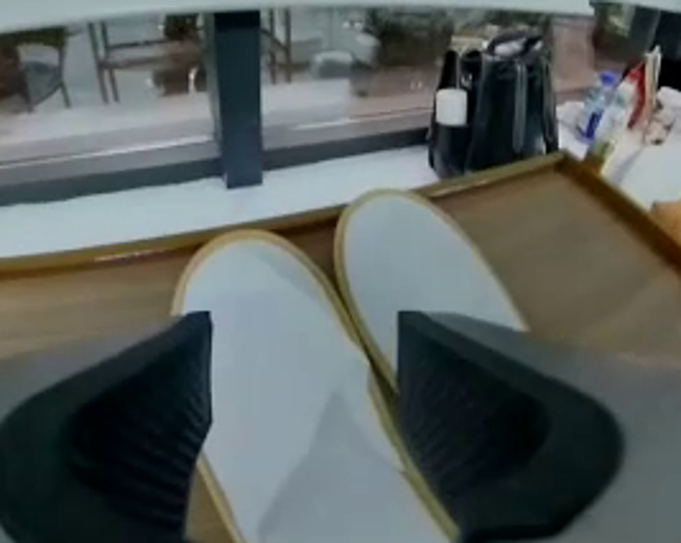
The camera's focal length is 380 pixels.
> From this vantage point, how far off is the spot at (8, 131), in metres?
The camera is 0.678 metres from the spot at (8, 131).
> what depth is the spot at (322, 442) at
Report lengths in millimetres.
Approximately 220 millimetres.
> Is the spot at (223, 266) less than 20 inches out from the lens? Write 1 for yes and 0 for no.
1
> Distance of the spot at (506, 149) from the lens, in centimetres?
Depth: 72.3 centimetres.
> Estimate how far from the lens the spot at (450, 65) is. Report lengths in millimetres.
Roughly 693 millimetres from the viewpoint.
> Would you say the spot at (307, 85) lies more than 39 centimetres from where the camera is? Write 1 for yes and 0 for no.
1
